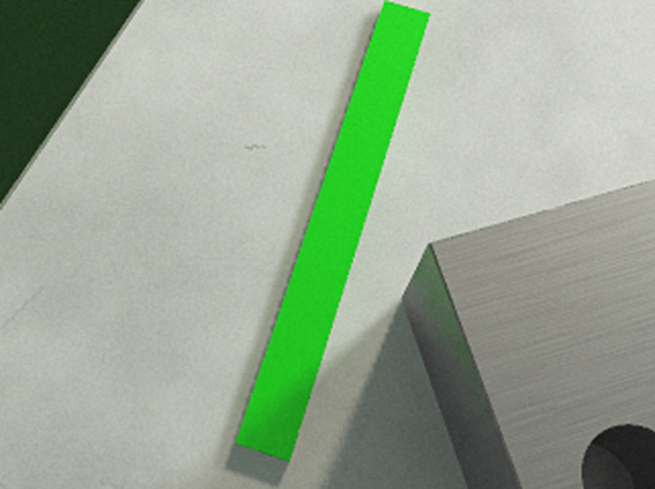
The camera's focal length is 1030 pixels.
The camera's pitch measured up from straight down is 18 degrees.
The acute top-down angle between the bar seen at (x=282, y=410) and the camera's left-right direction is 73 degrees.
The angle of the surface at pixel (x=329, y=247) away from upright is 90 degrees.
